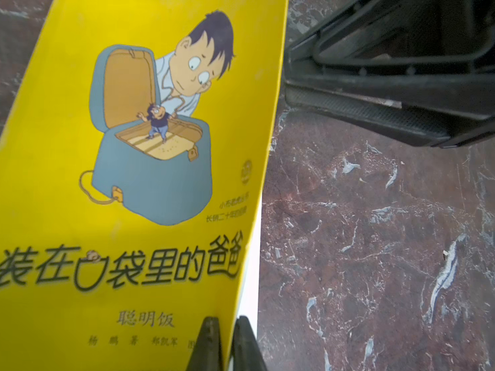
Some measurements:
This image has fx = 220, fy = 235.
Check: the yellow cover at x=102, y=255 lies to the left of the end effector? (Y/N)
Y.
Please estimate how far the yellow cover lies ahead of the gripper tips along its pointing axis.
1 inch.
